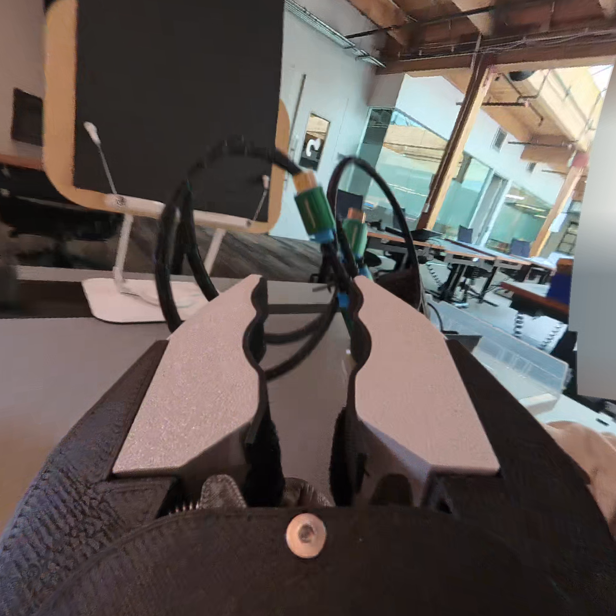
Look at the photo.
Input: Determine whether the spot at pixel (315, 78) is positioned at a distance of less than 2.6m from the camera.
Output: no
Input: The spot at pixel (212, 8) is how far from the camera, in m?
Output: 0.48m
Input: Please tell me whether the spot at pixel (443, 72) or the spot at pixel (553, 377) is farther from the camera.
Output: the spot at pixel (443, 72)
